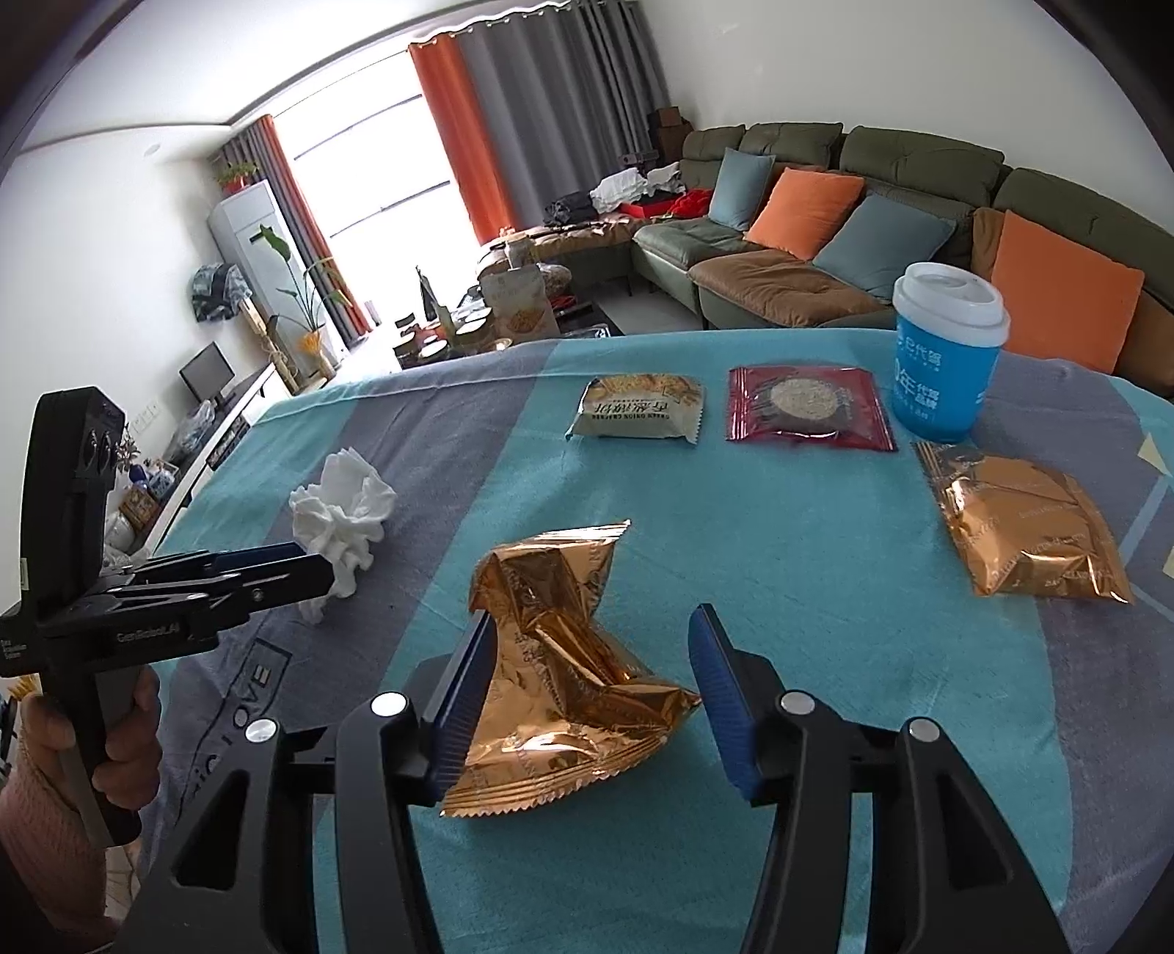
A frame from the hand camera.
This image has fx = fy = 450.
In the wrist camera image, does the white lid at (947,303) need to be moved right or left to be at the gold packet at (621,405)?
left
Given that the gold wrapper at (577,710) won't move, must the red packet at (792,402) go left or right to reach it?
left
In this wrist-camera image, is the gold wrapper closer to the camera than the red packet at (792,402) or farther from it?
closer
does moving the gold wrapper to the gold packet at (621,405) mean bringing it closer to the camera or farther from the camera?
farther
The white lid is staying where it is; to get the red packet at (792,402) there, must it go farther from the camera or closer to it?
closer
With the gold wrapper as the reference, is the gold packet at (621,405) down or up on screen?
up
